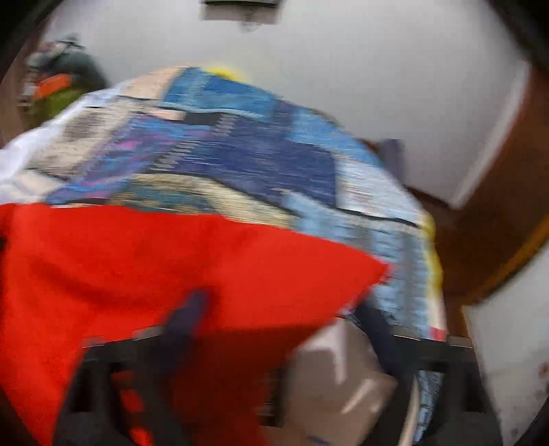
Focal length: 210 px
Assess if the spot at (437, 302) is at a larger distance from the camera than the spot at (337, 74).
No.

Any idea how far the spot at (132, 172) is from the spot at (194, 101)? [inches] Roughly is fine. Don't use digits.
Eleven inches.

How far is the spot at (326, 54) from where the picture was taken? [inches] Roughly is fine. Don't use digits.
Thirty-two inches.

Let me know whether the spot at (194, 101) is farther from the camera than 10 inches.
Yes.

what's the gap in depth from the spot at (179, 265) to the spot at (132, 172)
[inches] Roughly is fine. Don't use digits.
Three inches.

how far away is the spot at (384, 118) from the camera in this shot
[inches] Roughly is fine. Don't use digits.
Forty-three inches.

Kindly provide the distance between the spot at (179, 265) and the spot at (337, 74). [inches] Roughly is fine. Don't use digits.
Fifty inches.

Distance between the spot at (384, 118) and the spot at (326, 54) please
[inches] Roughly is fine. Don't use digits.
Twenty-two inches.

